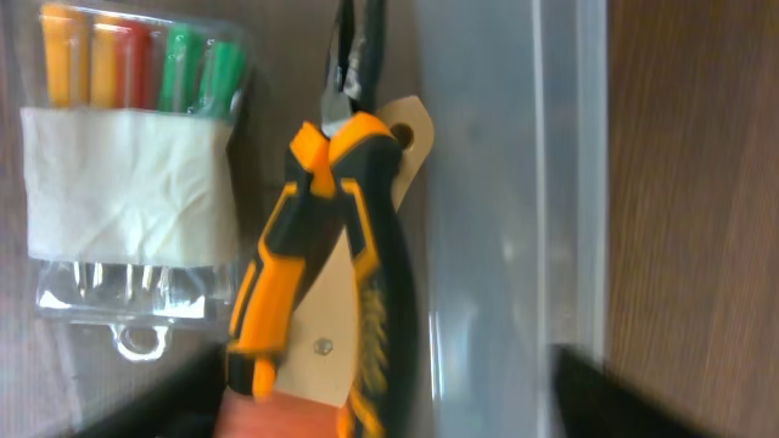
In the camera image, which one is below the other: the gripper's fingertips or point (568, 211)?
the gripper's fingertips
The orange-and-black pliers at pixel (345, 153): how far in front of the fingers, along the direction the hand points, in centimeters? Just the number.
6.6
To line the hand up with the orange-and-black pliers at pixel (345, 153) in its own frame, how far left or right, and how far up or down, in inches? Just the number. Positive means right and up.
(-0.6, 1.3)
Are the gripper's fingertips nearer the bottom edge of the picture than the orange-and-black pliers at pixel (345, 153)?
yes
